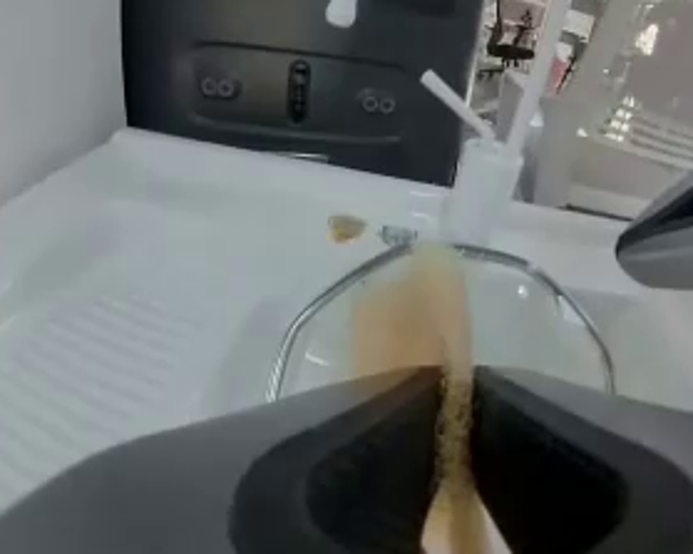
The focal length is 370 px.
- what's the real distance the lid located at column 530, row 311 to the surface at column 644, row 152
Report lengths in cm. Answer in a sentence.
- A string stretched from the lid located at column 530, row 311 to the surface at column 644, row 152 would measure 49.8 cm.
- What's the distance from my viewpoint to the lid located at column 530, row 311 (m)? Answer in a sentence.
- The distance from the camera to the lid located at column 530, row 311 is 0.341 m.
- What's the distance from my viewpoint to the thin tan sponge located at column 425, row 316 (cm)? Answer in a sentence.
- The distance from the camera to the thin tan sponge located at column 425, row 316 is 11.2 cm.
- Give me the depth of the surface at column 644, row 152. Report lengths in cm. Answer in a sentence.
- The z-distance from the camera to the surface at column 644, row 152 is 53.0 cm.
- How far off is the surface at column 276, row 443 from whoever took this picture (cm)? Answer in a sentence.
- The z-distance from the camera to the surface at column 276, row 443 is 7.2 cm.
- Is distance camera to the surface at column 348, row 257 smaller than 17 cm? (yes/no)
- No.
